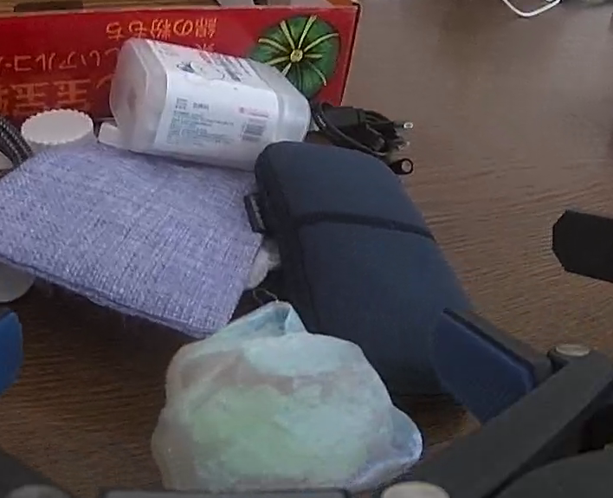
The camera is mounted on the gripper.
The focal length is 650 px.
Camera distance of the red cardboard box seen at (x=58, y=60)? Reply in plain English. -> The estimated depth of the red cardboard box seen at (x=58, y=60) from the camera is 29.4cm.
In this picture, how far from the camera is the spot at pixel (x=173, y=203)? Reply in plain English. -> Seen from the camera, the spot at pixel (x=173, y=203) lies at a depth of 24.4cm.
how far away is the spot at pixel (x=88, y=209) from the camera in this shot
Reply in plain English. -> From the viewpoint of this photo, the spot at pixel (x=88, y=209) is 21.6cm away.
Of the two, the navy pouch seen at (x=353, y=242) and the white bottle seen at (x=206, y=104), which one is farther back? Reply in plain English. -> Depth comparison of the navy pouch seen at (x=353, y=242) and the white bottle seen at (x=206, y=104): the farther is the white bottle.
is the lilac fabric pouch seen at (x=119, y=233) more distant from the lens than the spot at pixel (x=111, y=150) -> no
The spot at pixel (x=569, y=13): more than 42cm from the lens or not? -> yes
